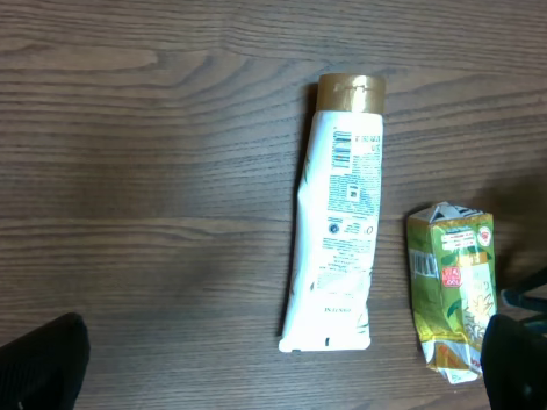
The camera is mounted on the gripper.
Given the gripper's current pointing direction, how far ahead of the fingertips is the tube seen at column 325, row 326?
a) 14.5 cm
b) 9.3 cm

a

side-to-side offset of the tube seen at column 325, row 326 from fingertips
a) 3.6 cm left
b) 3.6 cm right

b

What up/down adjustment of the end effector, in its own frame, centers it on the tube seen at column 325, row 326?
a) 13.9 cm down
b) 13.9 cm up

a

